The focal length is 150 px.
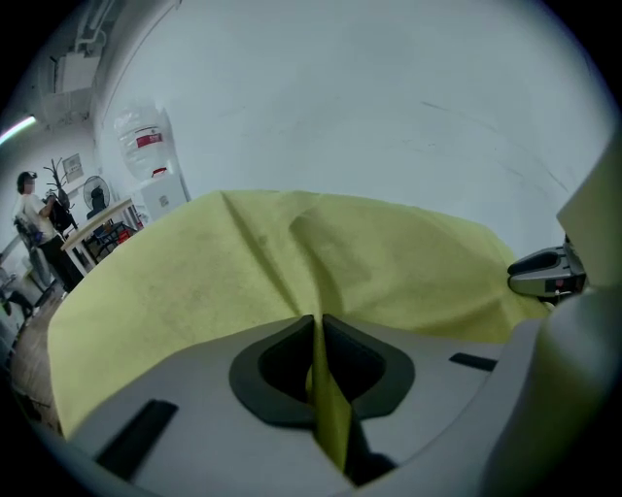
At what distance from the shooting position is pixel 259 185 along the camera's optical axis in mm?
598

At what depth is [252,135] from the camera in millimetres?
482

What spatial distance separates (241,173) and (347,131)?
1.558ft

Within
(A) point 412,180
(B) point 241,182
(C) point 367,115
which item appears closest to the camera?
(C) point 367,115

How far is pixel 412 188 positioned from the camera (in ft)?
1.42

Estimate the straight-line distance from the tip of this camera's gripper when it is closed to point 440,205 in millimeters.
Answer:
594

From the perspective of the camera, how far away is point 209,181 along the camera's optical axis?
2.145 feet

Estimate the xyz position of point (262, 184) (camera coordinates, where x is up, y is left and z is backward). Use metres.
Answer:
(0.267, 0.214, -0.592)

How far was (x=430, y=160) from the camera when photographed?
0.36 metres

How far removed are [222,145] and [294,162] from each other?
377mm

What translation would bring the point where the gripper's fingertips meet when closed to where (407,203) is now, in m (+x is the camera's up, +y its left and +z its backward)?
(0.209, -0.337, -0.355)

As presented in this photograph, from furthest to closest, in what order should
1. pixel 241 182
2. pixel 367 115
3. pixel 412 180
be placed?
pixel 241 182
pixel 412 180
pixel 367 115

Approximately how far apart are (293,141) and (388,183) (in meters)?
0.37

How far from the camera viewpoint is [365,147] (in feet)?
1.35

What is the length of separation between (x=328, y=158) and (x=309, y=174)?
0.295ft

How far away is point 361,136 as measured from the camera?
39.8 cm

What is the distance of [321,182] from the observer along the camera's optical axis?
20.55 inches

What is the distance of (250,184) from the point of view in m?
0.61

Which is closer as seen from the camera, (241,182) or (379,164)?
(379,164)

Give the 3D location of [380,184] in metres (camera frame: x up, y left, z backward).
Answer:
(0.215, -0.239, -0.465)

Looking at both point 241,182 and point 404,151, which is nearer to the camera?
point 404,151

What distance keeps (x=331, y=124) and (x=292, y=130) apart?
144 millimetres

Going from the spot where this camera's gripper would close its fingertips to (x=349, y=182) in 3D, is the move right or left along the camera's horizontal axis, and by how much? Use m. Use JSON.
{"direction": "right", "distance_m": 0.125}

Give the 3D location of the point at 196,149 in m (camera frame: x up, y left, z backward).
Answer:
(0.508, 0.601, -0.562)

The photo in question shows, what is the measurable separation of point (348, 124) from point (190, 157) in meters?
0.82
